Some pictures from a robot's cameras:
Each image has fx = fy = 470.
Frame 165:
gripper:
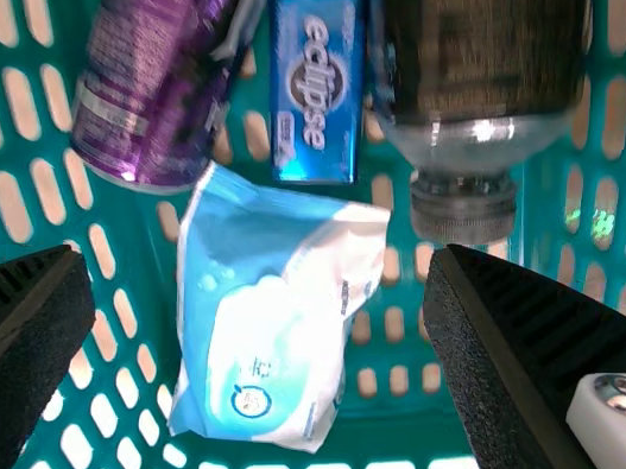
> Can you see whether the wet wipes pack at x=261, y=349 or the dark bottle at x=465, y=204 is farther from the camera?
wet wipes pack
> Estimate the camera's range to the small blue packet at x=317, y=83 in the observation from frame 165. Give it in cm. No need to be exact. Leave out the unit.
18
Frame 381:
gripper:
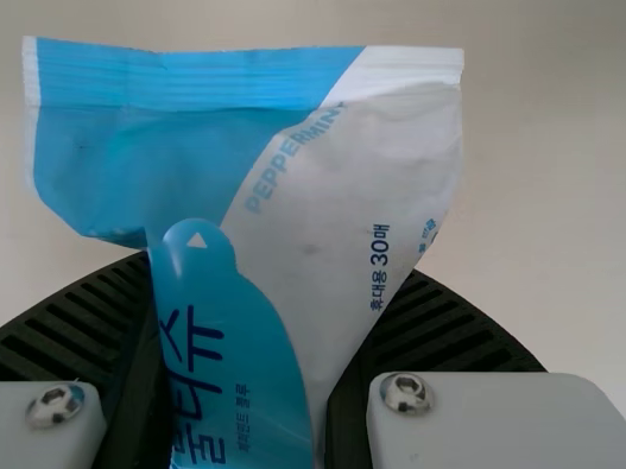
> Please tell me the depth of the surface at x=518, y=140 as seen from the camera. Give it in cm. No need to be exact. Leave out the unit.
26
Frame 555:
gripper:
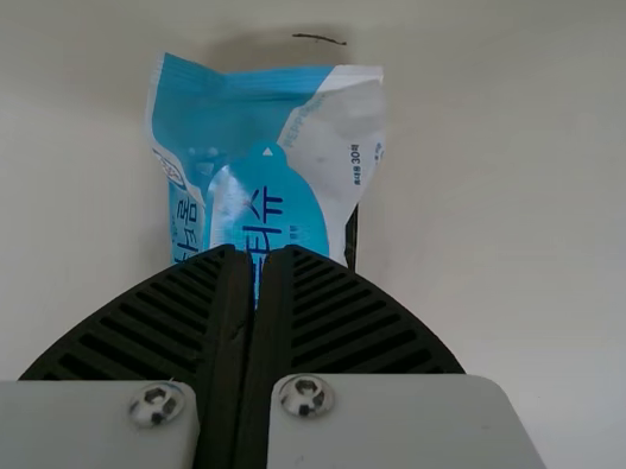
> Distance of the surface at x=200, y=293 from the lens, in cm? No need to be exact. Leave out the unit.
10
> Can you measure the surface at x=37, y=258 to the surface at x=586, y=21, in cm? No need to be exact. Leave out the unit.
26
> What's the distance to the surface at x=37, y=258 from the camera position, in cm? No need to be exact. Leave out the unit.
20
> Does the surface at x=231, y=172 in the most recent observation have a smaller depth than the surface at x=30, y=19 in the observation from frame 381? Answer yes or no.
yes
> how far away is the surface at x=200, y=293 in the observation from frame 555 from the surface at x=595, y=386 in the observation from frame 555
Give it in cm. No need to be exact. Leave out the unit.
23
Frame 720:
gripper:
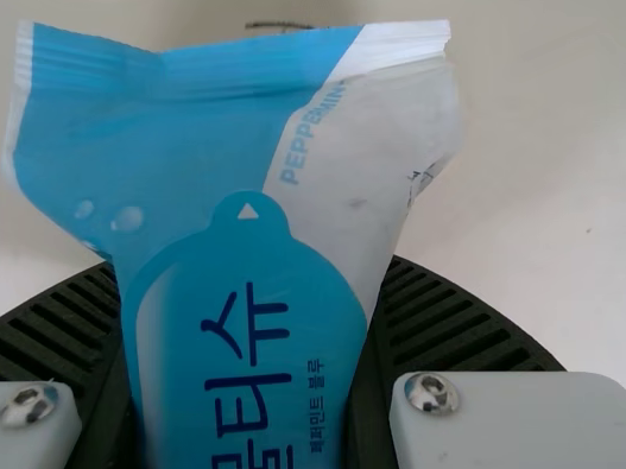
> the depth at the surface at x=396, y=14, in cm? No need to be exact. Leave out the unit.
12
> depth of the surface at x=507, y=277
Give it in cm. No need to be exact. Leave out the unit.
14
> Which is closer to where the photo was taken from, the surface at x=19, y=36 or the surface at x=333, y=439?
surface at x=333, y=439
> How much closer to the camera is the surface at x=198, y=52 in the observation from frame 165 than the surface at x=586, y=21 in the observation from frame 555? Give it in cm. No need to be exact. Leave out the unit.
4
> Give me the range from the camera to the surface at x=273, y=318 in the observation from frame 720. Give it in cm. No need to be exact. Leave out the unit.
8
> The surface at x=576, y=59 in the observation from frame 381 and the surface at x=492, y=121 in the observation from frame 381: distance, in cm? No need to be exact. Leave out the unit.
6
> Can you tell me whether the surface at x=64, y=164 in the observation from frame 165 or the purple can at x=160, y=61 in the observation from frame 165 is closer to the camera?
purple can at x=160, y=61 in the observation from frame 165
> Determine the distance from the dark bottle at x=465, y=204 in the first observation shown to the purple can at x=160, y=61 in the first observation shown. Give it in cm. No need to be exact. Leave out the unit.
12
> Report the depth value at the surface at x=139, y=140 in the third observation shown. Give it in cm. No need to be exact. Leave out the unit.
19
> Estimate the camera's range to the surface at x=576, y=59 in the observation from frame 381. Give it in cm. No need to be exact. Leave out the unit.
26
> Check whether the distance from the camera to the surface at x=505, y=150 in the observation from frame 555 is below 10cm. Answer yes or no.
no
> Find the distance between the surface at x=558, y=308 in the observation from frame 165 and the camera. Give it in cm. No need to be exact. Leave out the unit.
9
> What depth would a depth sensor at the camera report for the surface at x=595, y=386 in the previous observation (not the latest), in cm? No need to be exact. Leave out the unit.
25
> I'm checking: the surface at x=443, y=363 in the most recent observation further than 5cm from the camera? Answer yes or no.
yes
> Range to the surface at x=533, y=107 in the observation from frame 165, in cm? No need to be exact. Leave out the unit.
14
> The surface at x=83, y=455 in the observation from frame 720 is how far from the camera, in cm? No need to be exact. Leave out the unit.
6
